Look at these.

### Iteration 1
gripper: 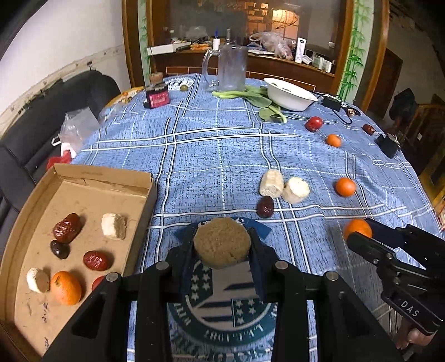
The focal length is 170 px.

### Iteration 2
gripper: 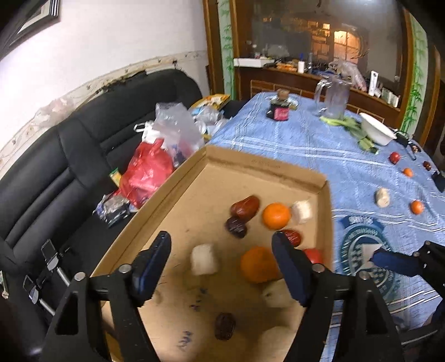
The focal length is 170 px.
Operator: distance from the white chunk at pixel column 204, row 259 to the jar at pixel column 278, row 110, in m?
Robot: Around 0.421 m.
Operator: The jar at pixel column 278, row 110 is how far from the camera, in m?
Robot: Around 0.415 m.
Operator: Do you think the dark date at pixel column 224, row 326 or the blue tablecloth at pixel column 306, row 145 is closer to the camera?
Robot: The dark date.
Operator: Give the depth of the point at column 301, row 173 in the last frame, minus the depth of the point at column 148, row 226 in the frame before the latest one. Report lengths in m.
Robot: 0.058 m.
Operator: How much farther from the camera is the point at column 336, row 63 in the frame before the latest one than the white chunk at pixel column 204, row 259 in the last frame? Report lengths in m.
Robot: 0.475 m.
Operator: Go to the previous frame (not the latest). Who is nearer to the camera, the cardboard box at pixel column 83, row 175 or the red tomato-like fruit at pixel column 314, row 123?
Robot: The cardboard box.
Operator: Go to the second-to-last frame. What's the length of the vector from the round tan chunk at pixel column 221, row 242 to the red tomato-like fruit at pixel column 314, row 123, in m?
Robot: Around 0.366 m.
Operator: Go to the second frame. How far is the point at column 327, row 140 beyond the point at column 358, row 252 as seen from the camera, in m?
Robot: Around 0.161 m.
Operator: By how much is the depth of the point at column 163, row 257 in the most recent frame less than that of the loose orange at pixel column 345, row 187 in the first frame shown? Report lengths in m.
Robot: 0.114 m.
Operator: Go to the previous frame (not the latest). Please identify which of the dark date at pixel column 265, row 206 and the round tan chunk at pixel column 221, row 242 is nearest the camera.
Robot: The round tan chunk.
